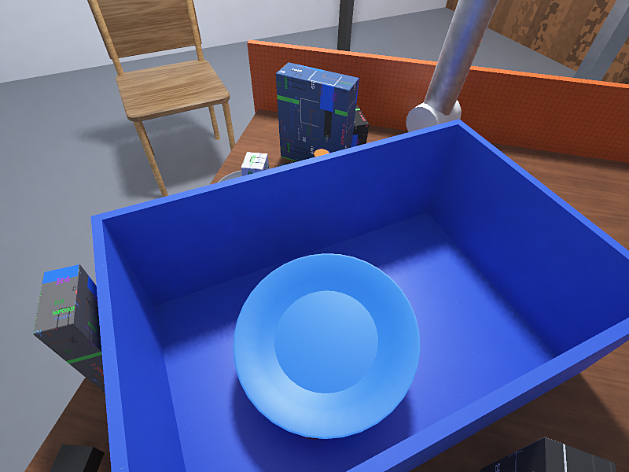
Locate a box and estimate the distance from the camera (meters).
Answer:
(314, 110), 0.788 meters

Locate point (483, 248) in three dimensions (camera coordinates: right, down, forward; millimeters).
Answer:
(310, 24, 673)

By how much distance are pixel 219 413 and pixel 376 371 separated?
0.233 m

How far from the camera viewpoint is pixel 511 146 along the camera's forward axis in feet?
3.194

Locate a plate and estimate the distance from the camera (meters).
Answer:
(326, 346), 0.516 meters

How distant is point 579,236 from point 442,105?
429 millimetres

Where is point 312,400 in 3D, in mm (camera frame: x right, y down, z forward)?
(-3, 213, 475)

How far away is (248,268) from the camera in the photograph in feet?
2.214

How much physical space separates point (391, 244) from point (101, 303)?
520 millimetres

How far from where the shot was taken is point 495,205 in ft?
2.021

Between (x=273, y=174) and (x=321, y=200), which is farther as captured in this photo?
(x=321, y=200)

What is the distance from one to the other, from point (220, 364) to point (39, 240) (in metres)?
1.544

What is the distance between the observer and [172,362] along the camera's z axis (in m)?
0.574

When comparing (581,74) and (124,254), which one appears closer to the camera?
(124,254)

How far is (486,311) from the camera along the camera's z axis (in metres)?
0.644

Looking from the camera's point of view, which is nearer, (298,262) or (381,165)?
(298,262)

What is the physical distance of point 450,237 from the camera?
754mm

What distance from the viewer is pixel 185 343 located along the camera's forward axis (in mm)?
595

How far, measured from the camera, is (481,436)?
0.516 m
